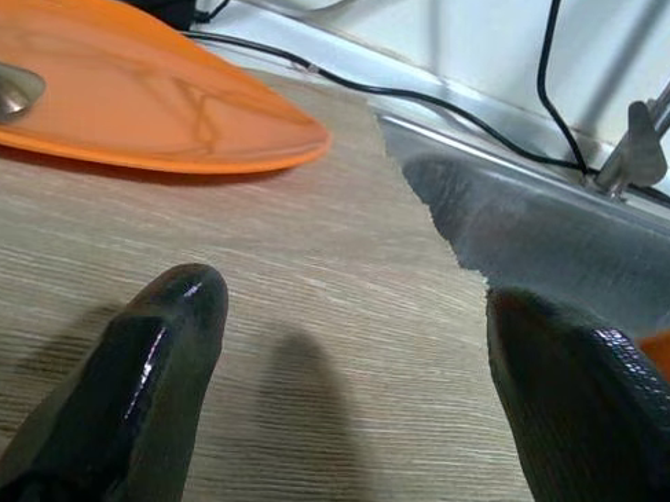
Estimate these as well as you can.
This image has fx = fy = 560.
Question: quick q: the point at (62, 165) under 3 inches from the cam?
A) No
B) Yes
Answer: A

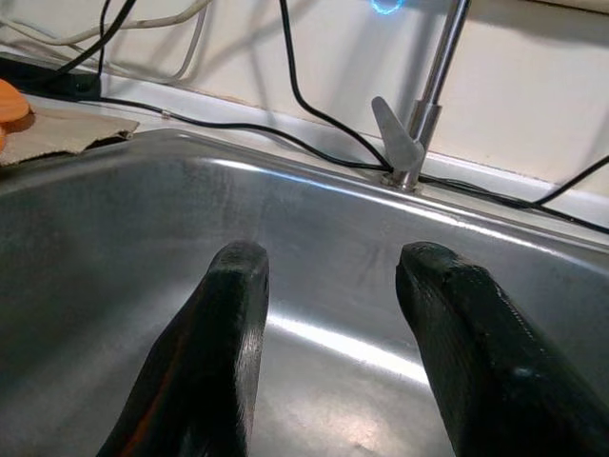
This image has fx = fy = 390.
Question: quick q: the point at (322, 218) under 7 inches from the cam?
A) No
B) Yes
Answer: A

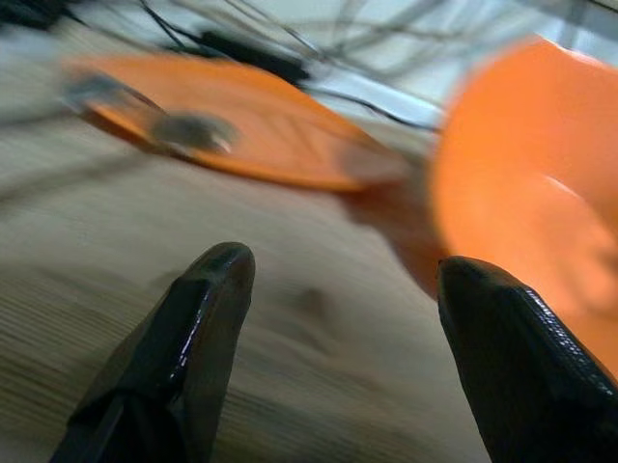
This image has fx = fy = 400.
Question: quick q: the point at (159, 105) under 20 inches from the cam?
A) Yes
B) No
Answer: A

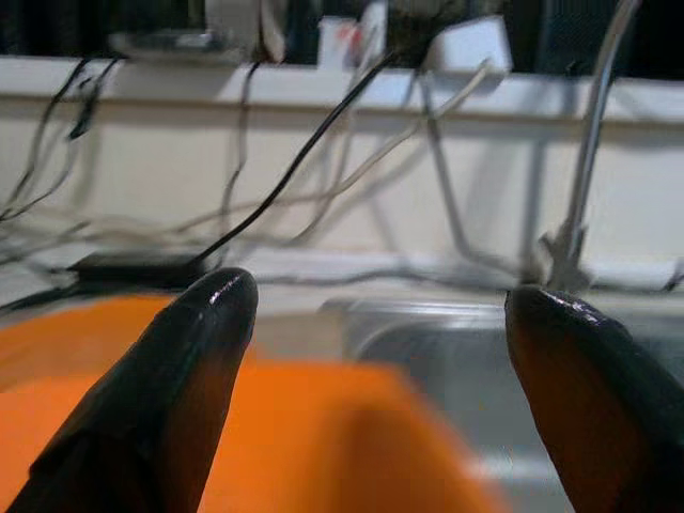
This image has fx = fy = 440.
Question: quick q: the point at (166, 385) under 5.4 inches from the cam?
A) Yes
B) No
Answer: A

